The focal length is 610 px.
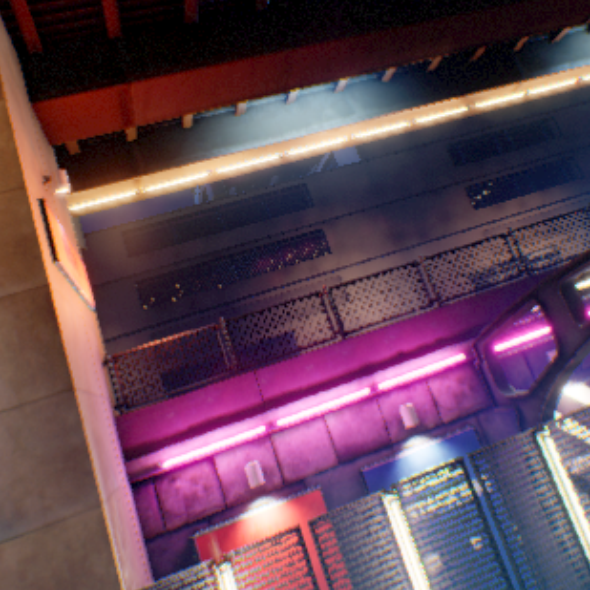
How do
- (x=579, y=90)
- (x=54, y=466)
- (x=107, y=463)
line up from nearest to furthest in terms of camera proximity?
1. (x=54, y=466)
2. (x=107, y=463)
3. (x=579, y=90)

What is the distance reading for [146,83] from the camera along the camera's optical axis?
43.2 ft

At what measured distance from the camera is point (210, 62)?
13.5m

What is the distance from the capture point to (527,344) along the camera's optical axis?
1330 centimetres

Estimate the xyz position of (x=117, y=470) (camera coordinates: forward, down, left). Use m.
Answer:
(10.71, 2.87, 3.02)

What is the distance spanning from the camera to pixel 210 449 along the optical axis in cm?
1249

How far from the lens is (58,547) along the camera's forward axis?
8.04 m

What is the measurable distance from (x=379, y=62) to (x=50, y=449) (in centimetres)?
1271

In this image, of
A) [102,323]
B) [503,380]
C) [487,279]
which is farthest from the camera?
[487,279]

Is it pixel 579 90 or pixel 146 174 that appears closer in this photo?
pixel 146 174

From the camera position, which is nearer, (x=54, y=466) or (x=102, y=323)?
(x=54, y=466)

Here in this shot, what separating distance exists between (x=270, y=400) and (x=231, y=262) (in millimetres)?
23300

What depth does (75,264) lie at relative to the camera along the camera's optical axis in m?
11.8

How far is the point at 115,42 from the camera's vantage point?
13.2m

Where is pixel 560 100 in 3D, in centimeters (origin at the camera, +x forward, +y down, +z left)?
(4094, -1355, -1810)

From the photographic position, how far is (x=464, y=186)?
126 ft

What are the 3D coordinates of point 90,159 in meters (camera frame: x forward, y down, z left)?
(18.06, -4.22, 6.26)

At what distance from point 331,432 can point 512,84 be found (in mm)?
15034

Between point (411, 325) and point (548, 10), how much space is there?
10.0m

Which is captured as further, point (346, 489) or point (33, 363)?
point (346, 489)

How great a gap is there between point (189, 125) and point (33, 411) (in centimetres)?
1253

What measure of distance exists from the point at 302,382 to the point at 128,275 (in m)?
22.5

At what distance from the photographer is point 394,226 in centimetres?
3692
